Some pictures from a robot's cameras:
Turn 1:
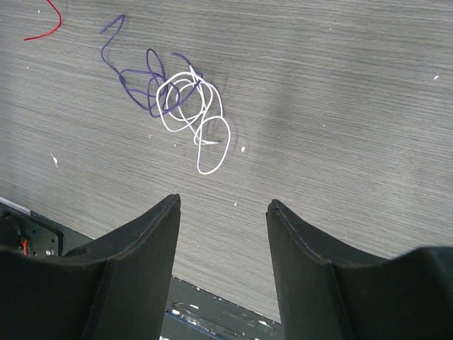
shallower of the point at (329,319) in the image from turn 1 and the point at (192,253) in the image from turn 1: the point at (329,319) in the image from turn 1
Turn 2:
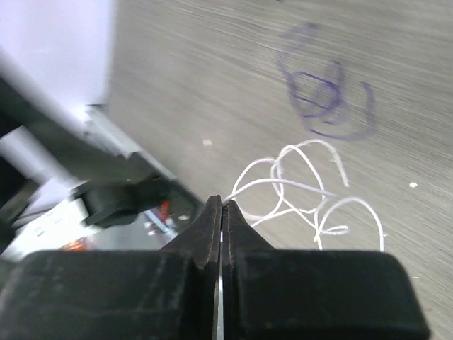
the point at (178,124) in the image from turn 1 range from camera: 30.7 cm
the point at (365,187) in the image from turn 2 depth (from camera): 28.9 cm
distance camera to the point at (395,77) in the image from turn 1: 22.7 cm
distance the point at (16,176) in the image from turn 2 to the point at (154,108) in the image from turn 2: 31.8 cm
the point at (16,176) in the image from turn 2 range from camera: 19.8 cm
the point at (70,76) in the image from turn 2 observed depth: 60.9 cm
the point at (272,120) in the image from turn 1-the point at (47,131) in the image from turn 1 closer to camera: the point at (272,120) in the image from turn 1
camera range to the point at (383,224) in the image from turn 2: 28.5 cm
